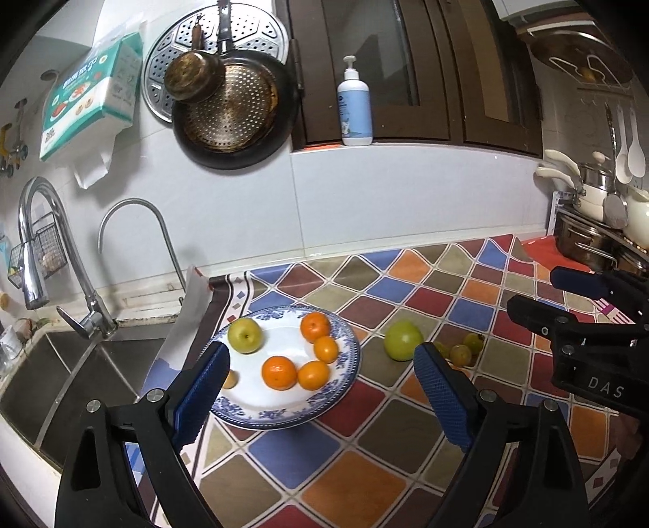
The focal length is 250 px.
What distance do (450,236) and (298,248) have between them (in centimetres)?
33.3

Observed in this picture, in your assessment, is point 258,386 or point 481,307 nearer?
point 258,386

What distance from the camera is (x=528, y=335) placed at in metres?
0.268

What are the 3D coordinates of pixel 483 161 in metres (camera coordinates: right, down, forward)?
(0.362, -0.255, 0.428)

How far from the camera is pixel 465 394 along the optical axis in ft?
0.222

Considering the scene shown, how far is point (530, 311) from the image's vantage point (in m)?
0.104

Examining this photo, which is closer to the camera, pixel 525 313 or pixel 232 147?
pixel 525 313

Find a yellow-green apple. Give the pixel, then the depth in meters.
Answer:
[244, 335], 0.307 meters

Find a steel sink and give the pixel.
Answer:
(52, 377)

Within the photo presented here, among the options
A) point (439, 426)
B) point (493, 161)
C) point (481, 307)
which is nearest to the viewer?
point (439, 426)

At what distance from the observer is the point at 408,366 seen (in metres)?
0.276

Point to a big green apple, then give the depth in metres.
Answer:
(403,340), 0.269 metres

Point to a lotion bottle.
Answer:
(355, 111)

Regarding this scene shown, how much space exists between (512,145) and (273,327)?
2.466 feet

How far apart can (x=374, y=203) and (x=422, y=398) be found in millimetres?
354

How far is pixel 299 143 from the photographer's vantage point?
17.71 inches

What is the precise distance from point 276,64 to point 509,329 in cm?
55.4

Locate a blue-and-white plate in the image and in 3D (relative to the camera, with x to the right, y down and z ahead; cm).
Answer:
(349, 365), at (3.2, 10.5, 27.7)

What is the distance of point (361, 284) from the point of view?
45.7 centimetres

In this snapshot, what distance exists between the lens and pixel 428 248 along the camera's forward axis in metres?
0.475

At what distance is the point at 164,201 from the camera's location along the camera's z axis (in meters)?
0.404

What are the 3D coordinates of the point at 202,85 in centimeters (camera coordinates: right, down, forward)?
(-17.8, -28.3, 25.9)
